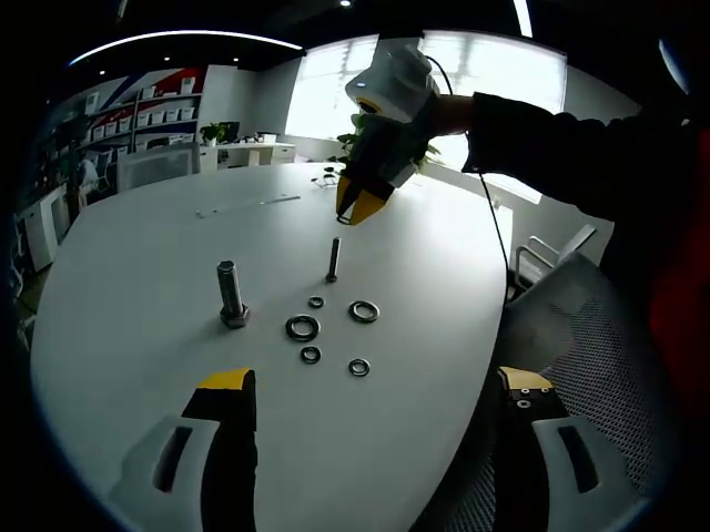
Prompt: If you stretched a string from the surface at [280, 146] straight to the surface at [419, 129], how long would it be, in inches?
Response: 124.8 in

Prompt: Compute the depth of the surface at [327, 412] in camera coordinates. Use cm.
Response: 16.0 cm

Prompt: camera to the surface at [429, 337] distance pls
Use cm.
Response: 26.0 cm

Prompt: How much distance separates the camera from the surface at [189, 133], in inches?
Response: 112.0 in

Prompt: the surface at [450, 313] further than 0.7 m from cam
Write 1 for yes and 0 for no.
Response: 0

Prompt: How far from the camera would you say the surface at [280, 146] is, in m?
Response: 2.690 m

